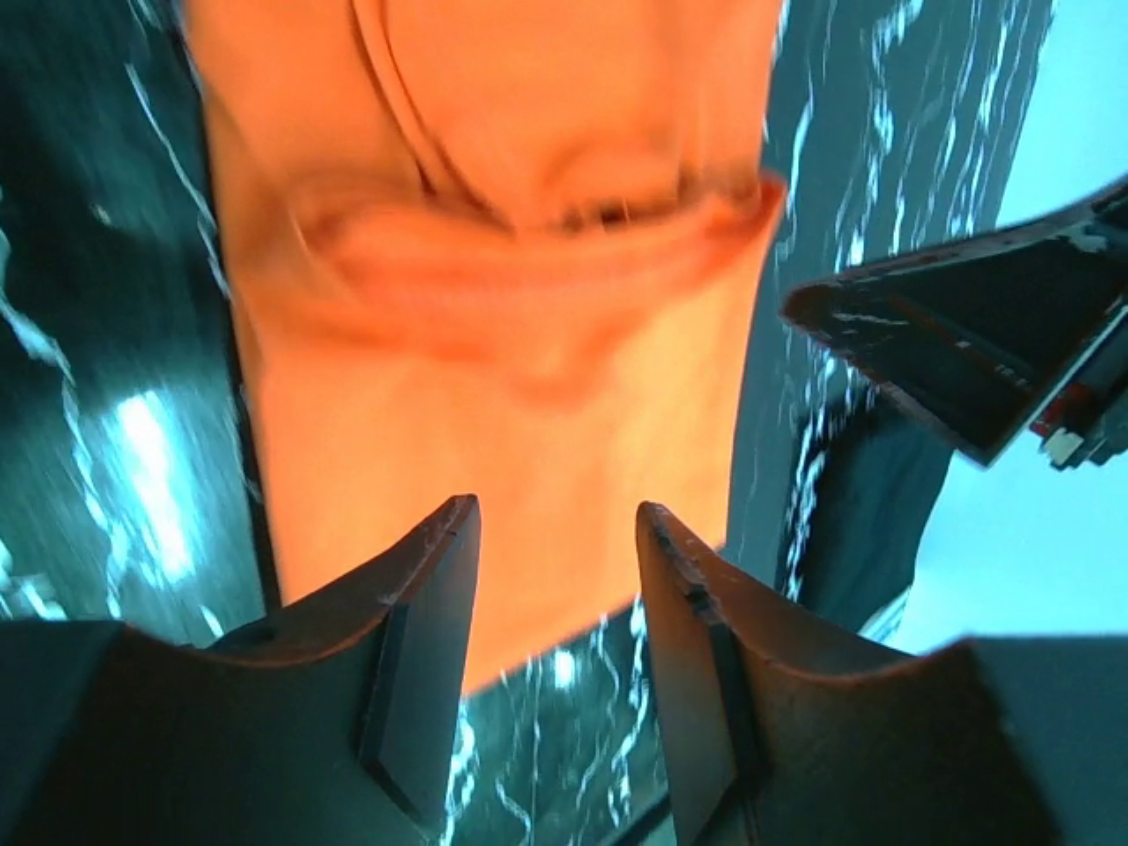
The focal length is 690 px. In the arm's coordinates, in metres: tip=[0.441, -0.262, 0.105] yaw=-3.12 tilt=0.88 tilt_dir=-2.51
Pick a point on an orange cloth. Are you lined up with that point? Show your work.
Orange cloth: pixel (448, 326)
Going straight down, the gripper lands at: (361, 411)
Error right in the image ≈ 0.025 m
Error up in the image ≈ 0.022 m
Image right, in the arm's axes = (cos(yaw), sin(yaw)) = (cos(-3.12), sin(-3.12)) = (-1.000, -0.022)
Image up, in the arm's axes = (-sin(yaw), cos(yaw)) = (0.022, -1.000)
Move = error right · image right + error up · image up = 0.025 · (-1.000, -0.022) + 0.022 · (0.022, -1.000) = (-0.025, -0.023) m
Goal = tip + move = (0.441, -0.262) + (-0.025, -0.023) = (0.416, -0.285) m
Distance to move = √((-0.025)² + (-0.023)²) = 0.034 m
Lined up (within 0.02 m)? 0.034 ≥ 0.02, so no
